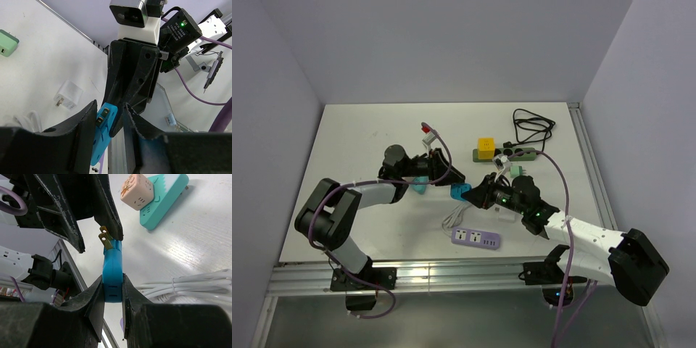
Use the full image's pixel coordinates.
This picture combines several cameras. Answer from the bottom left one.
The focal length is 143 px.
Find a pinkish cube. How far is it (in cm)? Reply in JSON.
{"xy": [137, 190], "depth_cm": 30.2}
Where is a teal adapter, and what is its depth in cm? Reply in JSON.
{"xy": [165, 199], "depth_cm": 30.4}
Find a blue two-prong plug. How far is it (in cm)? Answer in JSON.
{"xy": [111, 261], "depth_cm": 11.9}
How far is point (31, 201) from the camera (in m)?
0.213
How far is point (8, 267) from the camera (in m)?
0.358
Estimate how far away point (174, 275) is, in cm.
27.3
